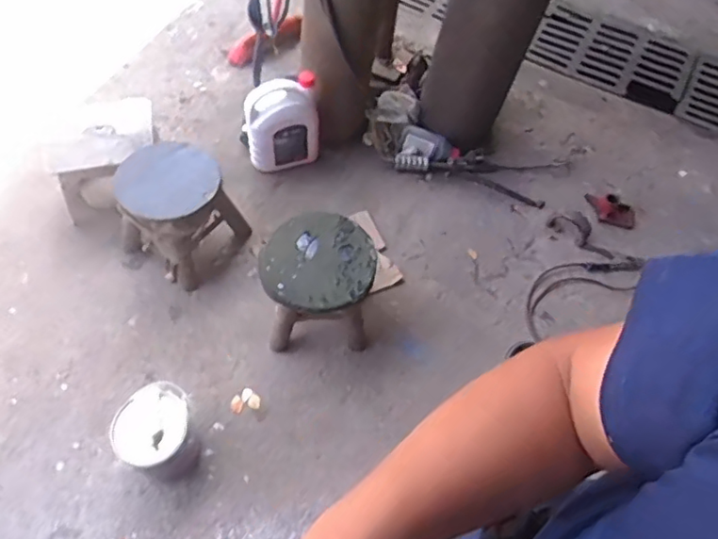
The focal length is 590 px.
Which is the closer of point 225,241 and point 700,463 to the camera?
point 700,463

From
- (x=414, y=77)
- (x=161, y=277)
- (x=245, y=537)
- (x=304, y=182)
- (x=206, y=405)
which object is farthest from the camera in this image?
(x=414, y=77)

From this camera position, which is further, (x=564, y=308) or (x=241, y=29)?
(x=241, y=29)

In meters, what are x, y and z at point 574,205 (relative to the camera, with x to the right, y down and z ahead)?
(0.693, -0.205, 1.897)

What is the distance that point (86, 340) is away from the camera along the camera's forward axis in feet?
5.078

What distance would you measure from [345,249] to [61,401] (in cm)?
79.8

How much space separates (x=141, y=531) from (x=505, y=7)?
1.603 metres

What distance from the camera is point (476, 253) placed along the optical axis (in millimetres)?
1777

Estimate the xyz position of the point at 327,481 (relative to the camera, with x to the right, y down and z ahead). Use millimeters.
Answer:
(-74, 499, 1384)

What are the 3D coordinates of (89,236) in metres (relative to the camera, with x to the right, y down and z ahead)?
(-0.761, -0.092, 1.660)

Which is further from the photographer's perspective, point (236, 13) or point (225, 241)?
point (236, 13)

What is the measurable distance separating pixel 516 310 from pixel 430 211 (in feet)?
1.361

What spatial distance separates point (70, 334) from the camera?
5.096 feet

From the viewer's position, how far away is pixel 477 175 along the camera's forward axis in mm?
1925

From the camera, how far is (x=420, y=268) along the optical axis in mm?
1731

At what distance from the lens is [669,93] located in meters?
2.381

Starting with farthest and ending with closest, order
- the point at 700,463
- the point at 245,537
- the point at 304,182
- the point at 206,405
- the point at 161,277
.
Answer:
the point at 304,182 > the point at 161,277 > the point at 206,405 > the point at 245,537 > the point at 700,463

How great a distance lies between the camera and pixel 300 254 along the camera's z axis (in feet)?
4.555

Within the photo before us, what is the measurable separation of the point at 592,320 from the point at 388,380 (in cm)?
62.9

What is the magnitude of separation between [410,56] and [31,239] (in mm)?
1370

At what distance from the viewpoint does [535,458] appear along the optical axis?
1.188ft

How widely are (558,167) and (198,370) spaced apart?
132.6cm

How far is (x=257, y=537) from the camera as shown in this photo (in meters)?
1.309
